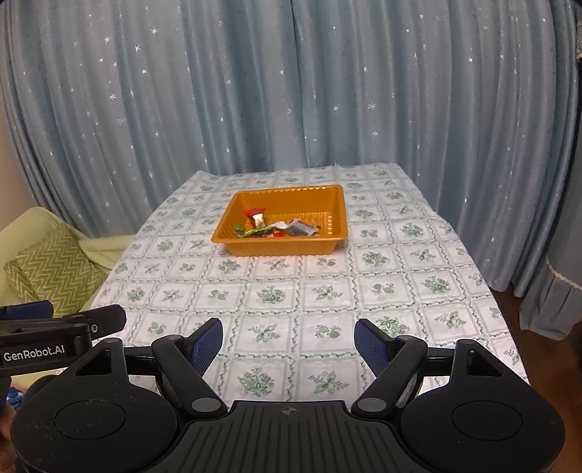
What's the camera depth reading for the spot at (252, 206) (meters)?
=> approx. 0.733 m
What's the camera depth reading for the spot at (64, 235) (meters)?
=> approx. 1.041 m
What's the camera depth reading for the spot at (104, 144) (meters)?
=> approx. 1.047 m
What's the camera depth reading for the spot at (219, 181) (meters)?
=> approx. 1.020 m
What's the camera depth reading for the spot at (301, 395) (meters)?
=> approx. 0.334 m
